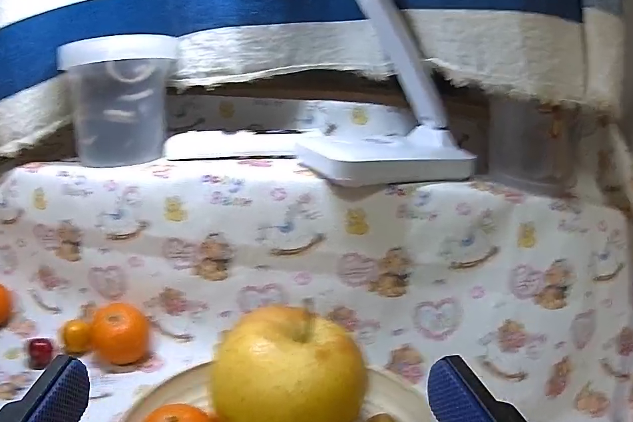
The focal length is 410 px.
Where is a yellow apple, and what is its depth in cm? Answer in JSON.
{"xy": [287, 371], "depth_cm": 18.9}
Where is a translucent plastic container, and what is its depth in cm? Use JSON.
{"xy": [117, 77], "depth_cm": 29.1}
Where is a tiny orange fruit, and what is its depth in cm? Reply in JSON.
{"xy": [117, 332], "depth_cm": 28.8}
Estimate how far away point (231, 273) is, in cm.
30.5
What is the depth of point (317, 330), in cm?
22.4
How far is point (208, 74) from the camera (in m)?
0.313
